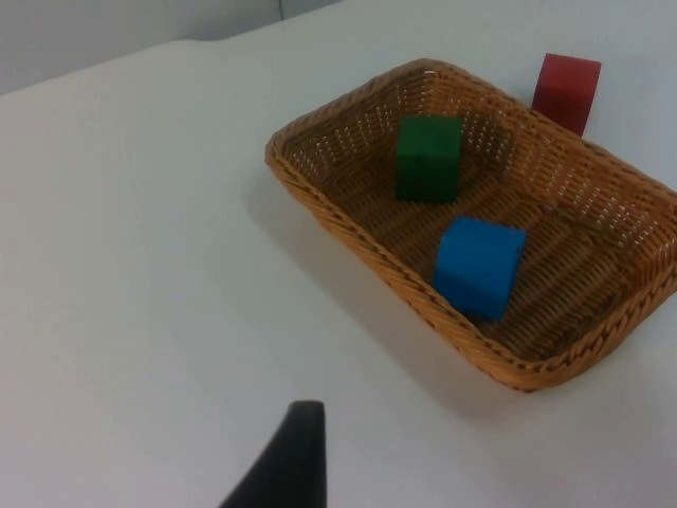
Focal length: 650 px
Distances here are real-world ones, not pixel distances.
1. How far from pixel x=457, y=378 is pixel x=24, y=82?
54.6 centimetres
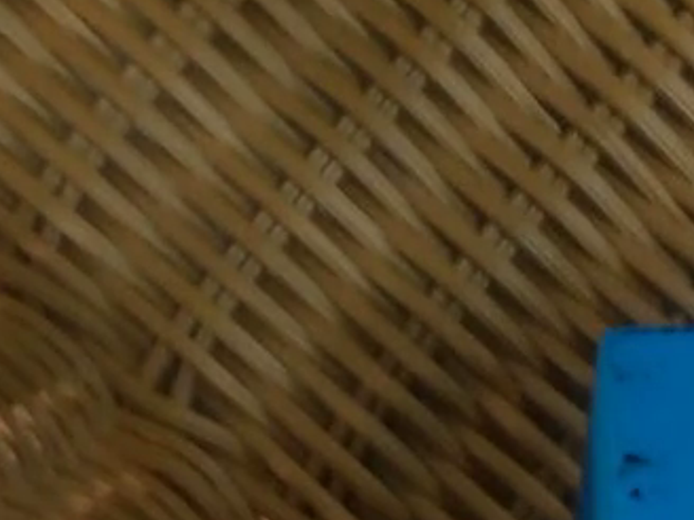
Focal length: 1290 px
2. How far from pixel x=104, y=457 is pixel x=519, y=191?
6.4 centimetres
